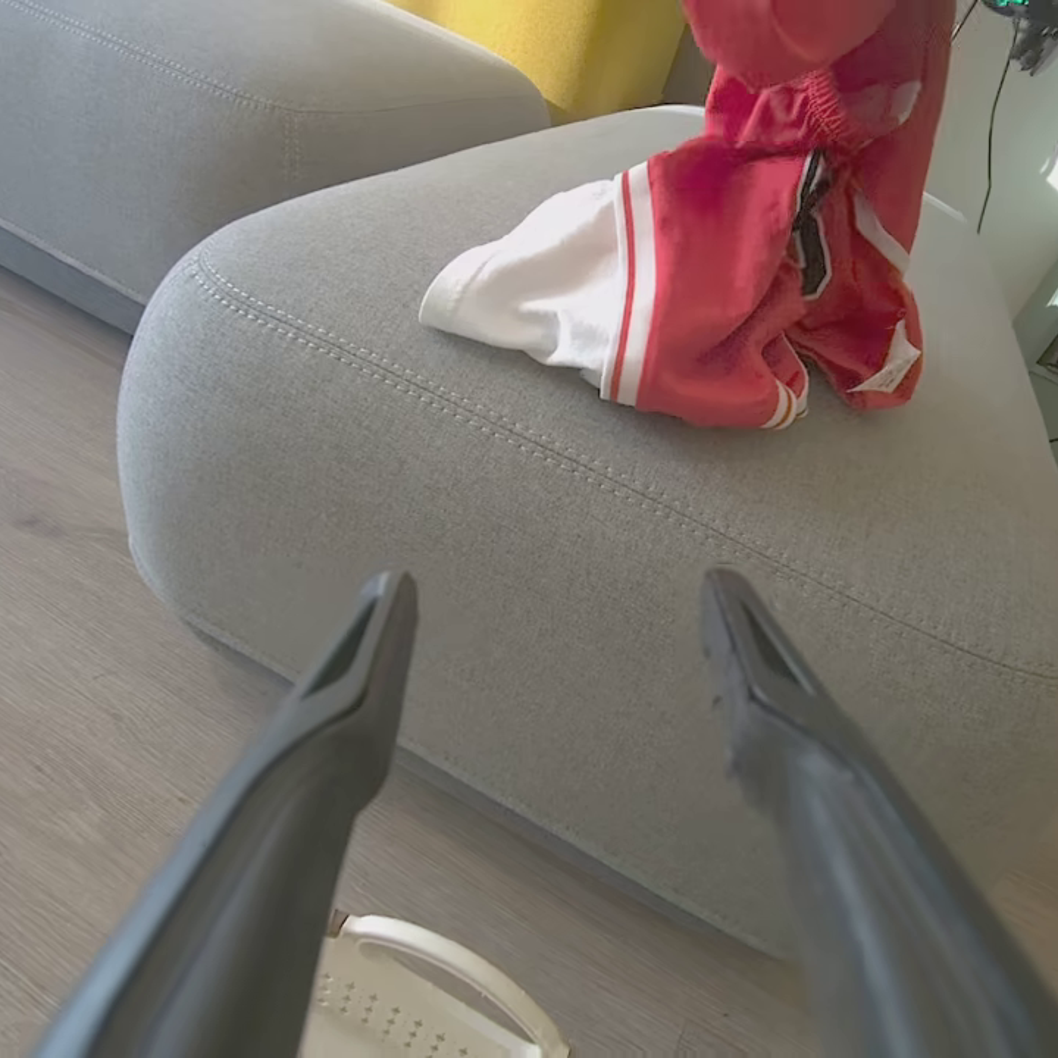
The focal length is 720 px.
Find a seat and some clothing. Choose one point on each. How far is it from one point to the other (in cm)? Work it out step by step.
Seat: pixel (407, 382), depth ≈ 34.2 cm
Clothing: pixel (728, 278), depth ≈ 33.2 cm
Gap across the image ≈ 15.7 cm
Depth gap = 34.2 − 33.2 = 1.0 cm
Total distance = √(gap across the image² + depth gap²) = √(15.7² + 1.0²) = 15.7 cm
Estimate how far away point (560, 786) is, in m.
0.395
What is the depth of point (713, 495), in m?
0.327
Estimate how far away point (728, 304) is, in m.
0.327
